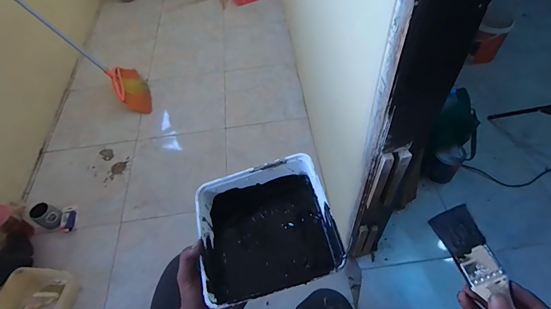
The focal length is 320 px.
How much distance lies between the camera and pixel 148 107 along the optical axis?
1.51m

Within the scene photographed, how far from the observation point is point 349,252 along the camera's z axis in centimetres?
95.8

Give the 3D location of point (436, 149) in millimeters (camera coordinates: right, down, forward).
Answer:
(567, -18, 1083)

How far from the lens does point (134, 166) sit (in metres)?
1.34

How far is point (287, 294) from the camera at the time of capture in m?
0.97

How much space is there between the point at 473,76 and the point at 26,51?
1.92 meters

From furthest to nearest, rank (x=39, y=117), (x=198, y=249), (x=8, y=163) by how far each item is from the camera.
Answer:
(x=39, y=117)
(x=8, y=163)
(x=198, y=249)

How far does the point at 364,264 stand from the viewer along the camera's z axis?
1.00 m

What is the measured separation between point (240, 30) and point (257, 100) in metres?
0.60

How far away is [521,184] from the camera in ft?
3.63

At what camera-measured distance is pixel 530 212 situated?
104.5 cm

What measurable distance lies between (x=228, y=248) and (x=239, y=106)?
1.04 m

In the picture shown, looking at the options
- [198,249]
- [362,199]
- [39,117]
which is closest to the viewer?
[198,249]

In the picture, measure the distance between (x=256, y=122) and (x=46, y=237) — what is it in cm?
88.7

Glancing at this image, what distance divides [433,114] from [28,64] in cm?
150.1

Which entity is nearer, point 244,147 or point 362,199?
point 362,199

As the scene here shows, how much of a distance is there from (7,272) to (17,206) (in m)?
0.25

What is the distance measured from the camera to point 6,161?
123.1 centimetres

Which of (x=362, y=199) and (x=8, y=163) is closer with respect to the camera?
(x=362, y=199)

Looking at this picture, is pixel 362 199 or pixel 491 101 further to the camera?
pixel 491 101

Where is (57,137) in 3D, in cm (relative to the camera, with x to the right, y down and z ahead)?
(-93.8, -7.3, 142.1)

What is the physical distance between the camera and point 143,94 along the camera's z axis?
1564 mm

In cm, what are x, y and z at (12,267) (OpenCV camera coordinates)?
(-85.7, 37.2, 107.4)
